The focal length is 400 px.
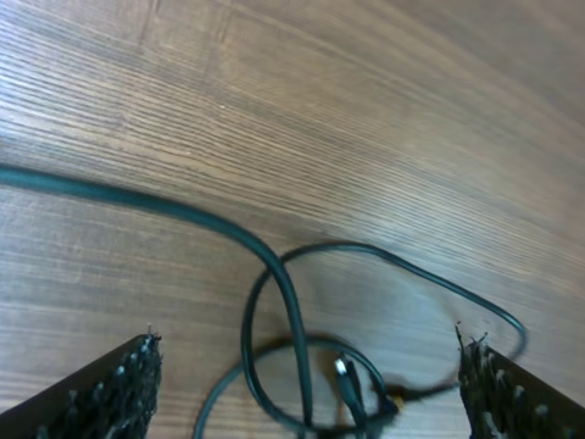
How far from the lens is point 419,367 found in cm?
31.0

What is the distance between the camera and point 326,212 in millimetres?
263

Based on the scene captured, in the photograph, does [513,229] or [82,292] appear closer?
[82,292]

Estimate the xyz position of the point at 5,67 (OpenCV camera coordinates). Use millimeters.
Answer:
(-136, -72, 195)

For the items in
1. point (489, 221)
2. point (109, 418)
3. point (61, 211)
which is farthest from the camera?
point (489, 221)

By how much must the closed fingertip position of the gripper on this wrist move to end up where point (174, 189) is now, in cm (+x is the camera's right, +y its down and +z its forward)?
(-7.1, -5.1, 13.4)

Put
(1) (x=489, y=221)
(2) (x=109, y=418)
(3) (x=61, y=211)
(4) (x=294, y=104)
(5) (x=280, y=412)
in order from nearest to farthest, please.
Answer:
1. (2) (x=109, y=418)
2. (3) (x=61, y=211)
3. (4) (x=294, y=104)
4. (5) (x=280, y=412)
5. (1) (x=489, y=221)

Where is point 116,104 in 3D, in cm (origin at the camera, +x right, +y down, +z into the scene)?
(-9.2, -6.1, 21.3)

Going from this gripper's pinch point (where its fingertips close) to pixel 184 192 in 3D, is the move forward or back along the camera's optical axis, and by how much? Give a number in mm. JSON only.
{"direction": "forward", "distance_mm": 136}

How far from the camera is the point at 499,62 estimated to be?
295 millimetres

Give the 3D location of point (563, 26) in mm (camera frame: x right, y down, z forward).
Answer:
(226, -161, 313)

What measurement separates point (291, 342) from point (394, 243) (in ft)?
0.331

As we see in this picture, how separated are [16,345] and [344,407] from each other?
212mm

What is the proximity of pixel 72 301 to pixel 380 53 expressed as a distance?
0.239 metres

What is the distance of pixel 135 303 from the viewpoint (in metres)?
0.230

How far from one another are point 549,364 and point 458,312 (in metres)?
0.140

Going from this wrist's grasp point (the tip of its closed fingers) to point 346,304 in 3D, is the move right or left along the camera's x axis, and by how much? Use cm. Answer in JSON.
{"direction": "right", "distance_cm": 3.4}

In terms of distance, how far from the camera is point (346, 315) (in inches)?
11.00

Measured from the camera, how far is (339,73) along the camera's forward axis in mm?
252

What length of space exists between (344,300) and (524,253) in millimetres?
179

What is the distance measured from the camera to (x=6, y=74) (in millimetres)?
196

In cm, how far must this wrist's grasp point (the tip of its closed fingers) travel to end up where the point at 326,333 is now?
18.7

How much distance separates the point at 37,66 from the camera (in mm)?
199

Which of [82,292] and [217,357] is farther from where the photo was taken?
[217,357]

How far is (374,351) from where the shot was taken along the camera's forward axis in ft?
0.961

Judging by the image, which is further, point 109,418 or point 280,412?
point 280,412

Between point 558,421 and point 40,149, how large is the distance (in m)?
0.232
